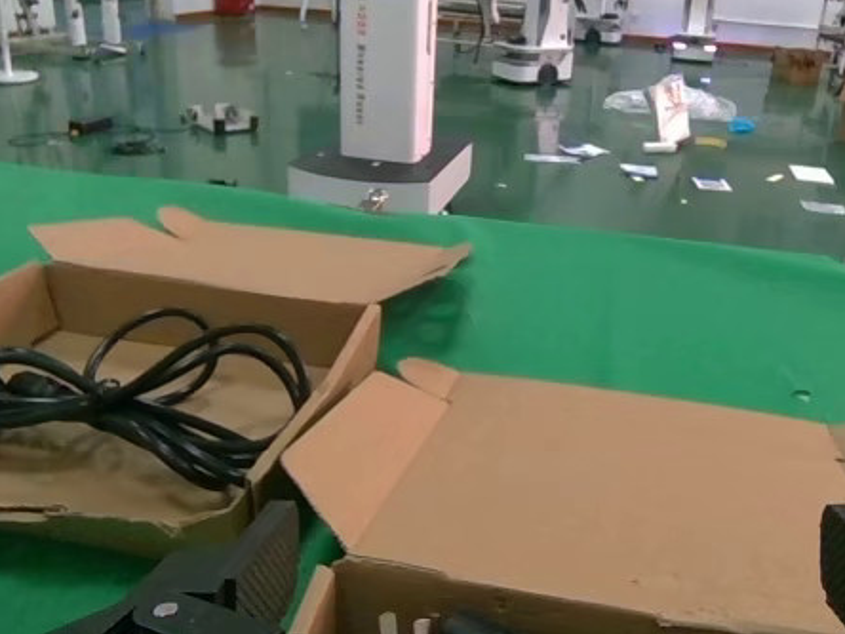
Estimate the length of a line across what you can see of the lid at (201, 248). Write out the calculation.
Physical size: about 31.1 cm
Edge pixels: (31, 227), (435, 278)
Apparent size = sqrt((435 - 31)^2 + (278 - 227)^2) = 407 px
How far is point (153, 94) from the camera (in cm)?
483.5
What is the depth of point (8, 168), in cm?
86.2
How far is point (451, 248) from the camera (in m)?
0.684
